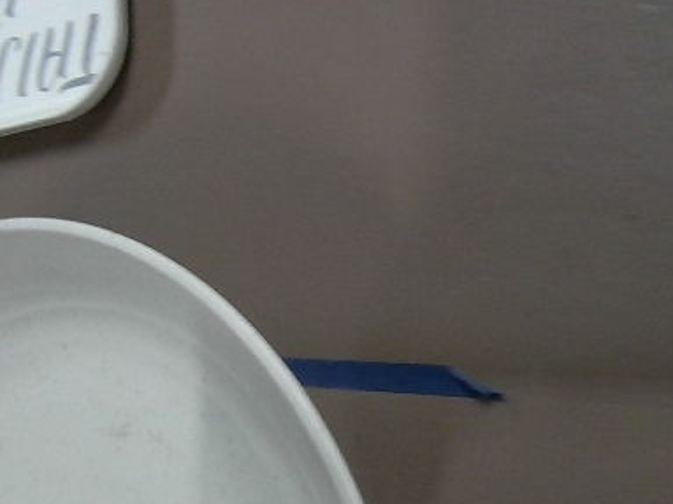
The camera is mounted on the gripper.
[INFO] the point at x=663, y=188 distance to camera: 0.246 m.
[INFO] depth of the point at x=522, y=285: 0.261 m.
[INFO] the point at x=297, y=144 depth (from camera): 0.301 m.
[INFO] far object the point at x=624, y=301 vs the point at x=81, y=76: The point at x=81, y=76.
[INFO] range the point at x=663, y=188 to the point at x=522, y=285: 0.051 m.
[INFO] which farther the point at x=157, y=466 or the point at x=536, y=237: The point at x=536, y=237.
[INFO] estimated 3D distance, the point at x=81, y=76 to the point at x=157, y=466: 0.195 m.
